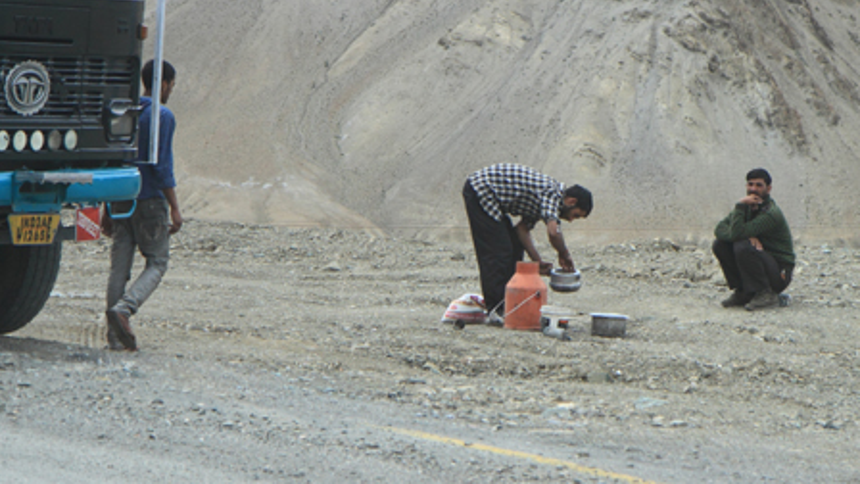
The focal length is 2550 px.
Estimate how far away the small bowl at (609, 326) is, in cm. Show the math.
Edge pixels: (591, 324), (626, 326)
Physical size: about 27.7 cm
Size in pixels = sqrt((626 - 591)^2 + (326 - 324)^2) = 35 px
Distance from the camera = focal length * physical size / size in pixels = 2550 * 27.7 / 35 = 2018.1 cm
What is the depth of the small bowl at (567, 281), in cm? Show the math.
Edge pixels: (549, 280), (581, 280)
Physical size: about 22.6 cm
Size in pixels = 581 - 549 = 32 px
Distance from the camera = focal length * physical size / size in pixels = 2550 * 22.6 / 32 = 1800.9 cm
